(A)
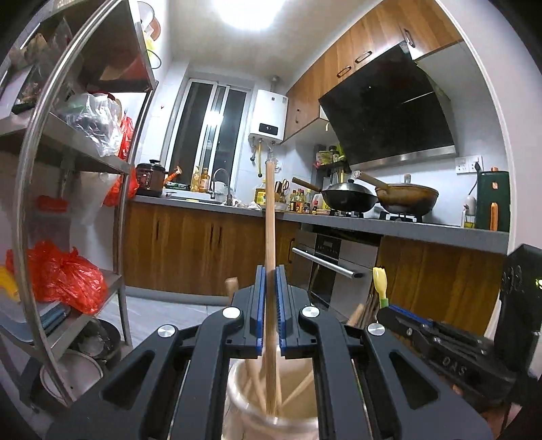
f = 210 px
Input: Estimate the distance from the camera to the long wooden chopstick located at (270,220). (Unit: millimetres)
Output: Maybe 155 mm.
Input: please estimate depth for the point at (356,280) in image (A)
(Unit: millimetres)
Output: The depth is 678 mm.
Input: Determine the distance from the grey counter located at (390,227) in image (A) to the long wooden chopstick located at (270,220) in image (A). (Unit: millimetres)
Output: My estimate is 520 mm.
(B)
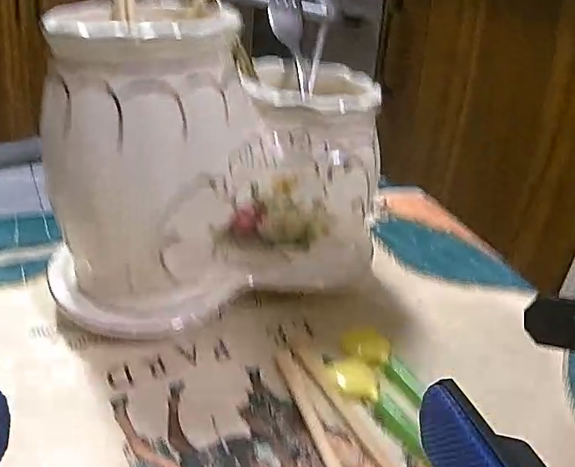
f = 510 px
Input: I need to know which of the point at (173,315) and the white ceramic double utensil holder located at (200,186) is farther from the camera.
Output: My answer is the point at (173,315).
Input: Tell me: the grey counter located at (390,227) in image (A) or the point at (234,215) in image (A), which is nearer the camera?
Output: The grey counter located at (390,227) in image (A), by the look of it.
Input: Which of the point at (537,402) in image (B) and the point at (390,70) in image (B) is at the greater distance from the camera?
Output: I think the point at (390,70) in image (B).
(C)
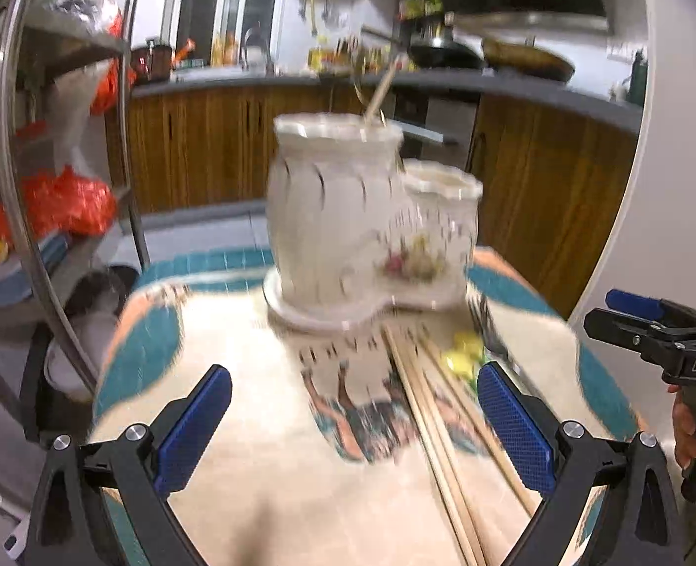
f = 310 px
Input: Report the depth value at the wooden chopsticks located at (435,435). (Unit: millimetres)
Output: Somewhere near 170 mm.
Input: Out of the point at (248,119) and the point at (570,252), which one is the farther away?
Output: The point at (248,119) is further.
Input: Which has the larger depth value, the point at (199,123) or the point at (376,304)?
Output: The point at (199,123), by depth.
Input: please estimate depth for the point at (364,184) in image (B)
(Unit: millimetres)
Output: It's about 255 mm away.
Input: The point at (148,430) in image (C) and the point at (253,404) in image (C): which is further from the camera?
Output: Farther: the point at (253,404) in image (C)
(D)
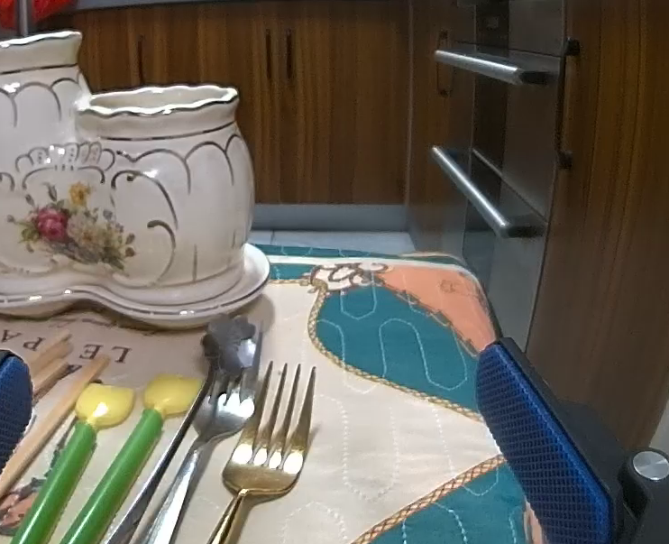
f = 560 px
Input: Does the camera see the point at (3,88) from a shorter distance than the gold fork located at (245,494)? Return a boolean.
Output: False
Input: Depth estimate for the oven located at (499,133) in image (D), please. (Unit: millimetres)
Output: About 869 mm.
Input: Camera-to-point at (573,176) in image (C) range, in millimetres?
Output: It's about 411 mm away.
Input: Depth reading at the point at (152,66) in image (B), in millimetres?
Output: I'd estimate 177 mm.
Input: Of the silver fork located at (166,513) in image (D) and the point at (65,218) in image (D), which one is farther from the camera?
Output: Probably the point at (65,218) in image (D).
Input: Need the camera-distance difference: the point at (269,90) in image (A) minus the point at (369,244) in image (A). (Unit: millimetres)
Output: Depth difference is 1433 mm.
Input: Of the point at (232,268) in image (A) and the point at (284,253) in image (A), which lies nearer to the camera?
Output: The point at (284,253) in image (A).
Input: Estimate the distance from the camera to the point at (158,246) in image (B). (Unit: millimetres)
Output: Around 210 mm.
